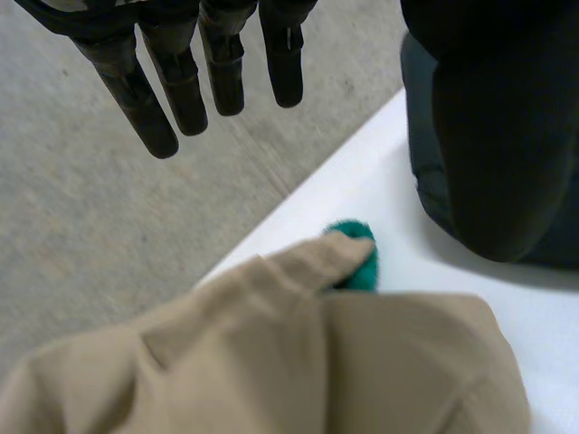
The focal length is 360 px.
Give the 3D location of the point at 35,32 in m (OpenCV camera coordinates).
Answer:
(-0.303, -0.224, 0.419)

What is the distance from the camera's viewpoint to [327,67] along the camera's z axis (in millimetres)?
600

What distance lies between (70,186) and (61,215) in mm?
38

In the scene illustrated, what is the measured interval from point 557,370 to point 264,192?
0.46 m

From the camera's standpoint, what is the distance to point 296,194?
56.8cm

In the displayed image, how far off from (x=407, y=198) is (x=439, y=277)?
4.67 inches

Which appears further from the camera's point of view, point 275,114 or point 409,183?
point 275,114

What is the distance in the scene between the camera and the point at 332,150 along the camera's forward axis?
617mm

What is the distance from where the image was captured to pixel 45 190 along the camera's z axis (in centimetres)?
43.5

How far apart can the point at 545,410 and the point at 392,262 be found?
140mm

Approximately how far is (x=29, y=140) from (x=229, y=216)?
0.27 meters

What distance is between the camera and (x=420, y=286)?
236 mm

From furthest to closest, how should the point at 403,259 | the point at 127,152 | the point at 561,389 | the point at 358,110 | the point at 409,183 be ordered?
the point at 358,110, the point at 127,152, the point at 409,183, the point at 403,259, the point at 561,389

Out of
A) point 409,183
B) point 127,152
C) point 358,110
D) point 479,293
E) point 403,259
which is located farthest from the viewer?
point 358,110

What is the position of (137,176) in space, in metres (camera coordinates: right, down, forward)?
(-0.207, -0.059, 0.482)

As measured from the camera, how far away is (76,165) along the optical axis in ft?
1.47

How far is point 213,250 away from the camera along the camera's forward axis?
21.15 inches

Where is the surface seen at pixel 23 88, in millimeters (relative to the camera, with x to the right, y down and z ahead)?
(-316, -157, 418)

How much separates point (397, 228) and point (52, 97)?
1.424 feet

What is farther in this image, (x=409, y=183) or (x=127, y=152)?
(x=127, y=152)

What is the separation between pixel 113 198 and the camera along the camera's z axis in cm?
47.1

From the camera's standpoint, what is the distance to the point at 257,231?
0.55 metres
